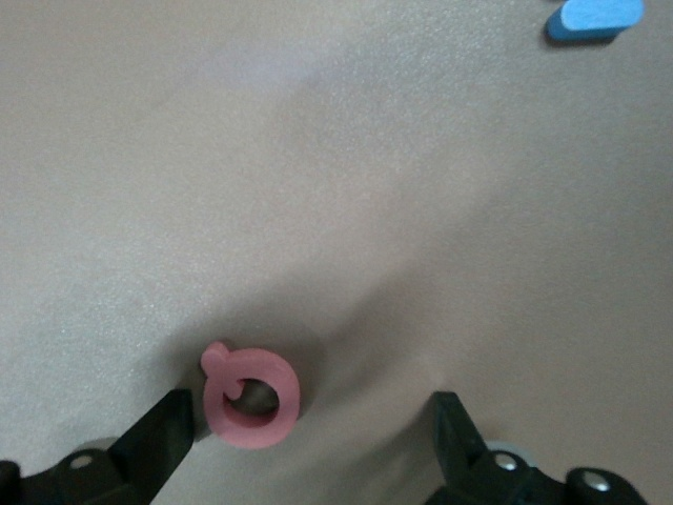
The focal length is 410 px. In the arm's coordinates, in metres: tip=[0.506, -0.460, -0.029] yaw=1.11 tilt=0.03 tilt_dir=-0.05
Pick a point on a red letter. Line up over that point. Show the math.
Red letter: pixel (250, 396)
Going straight down, the gripper lands at: (314, 411)
Gap right in the image ≈ -0.020 m
Gap up in the image ≈ 0.018 m
Image right, in the arm's axes = (cos(yaw), sin(yaw)) = (cos(1.11), sin(1.11)) = (0.445, 0.896)
Image up, in the arm's axes = (-sin(yaw), cos(yaw)) = (-0.896, 0.445)
Move = gap right * image right + gap up * image up = -0.020 * (0.445, 0.896) + 0.018 * (-0.896, 0.445) = (-0.025, -0.010) m
New position = tip + move = (0.506, -0.460) + (-0.025, -0.010) = (0.481, -0.470) m
Distance to move = sqrt((-0.025)^2 + (-0.010)^2) = 0.027 m
Lined up before the move (within 0.02 m)? 0.027 >= 0.02, so no
